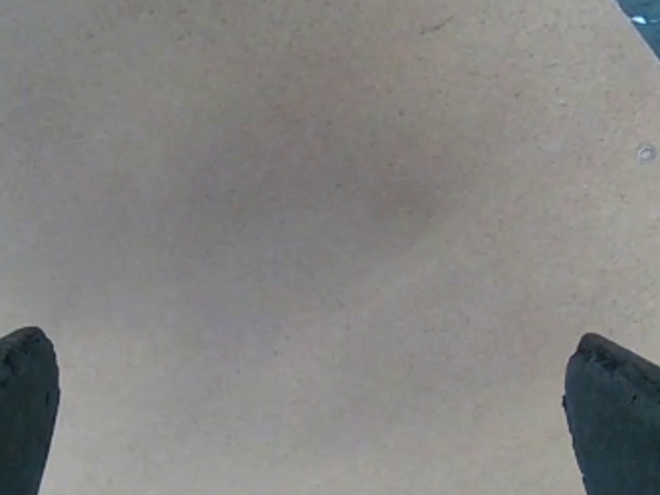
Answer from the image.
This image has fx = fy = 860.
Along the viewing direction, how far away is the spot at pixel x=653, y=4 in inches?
6.5 inches
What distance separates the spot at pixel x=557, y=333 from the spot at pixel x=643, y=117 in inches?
2.3 inches
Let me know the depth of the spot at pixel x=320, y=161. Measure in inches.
7.2 inches
